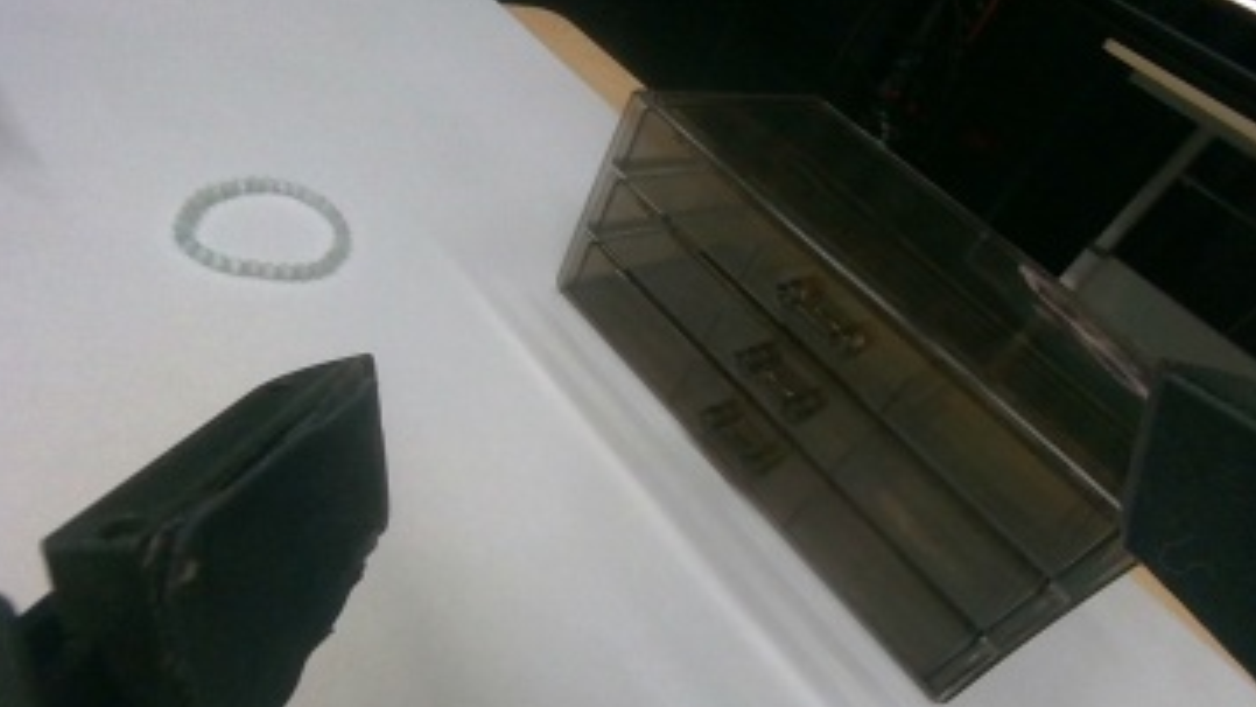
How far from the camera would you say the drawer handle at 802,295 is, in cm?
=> Roughly 26.8 centimetres from the viewpoint.
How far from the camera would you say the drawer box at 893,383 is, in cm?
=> Roughly 25.3 centimetres from the viewpoint.
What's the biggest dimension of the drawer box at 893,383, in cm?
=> It comes to about 23.1 centimetres.
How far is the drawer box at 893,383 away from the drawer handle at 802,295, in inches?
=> I get 1.7 inches.
